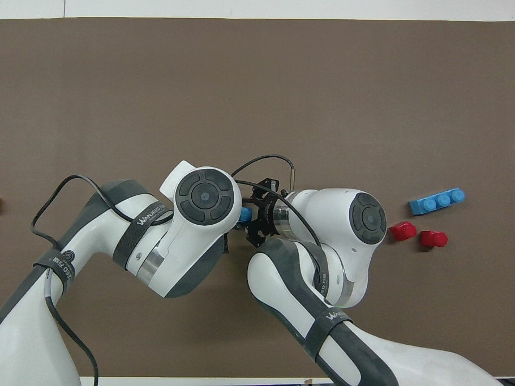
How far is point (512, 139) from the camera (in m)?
0.87
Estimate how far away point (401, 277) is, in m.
0.84
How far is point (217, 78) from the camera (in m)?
0.89
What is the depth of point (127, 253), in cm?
47.8
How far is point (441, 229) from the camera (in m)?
0.84
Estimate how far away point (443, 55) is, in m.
0.89
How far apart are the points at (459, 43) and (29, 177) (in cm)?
101.8
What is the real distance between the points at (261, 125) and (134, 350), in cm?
55.8
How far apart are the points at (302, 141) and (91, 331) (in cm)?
61.5
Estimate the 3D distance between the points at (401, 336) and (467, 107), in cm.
52.9
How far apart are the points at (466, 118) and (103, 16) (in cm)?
86.4
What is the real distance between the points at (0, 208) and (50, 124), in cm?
21.3
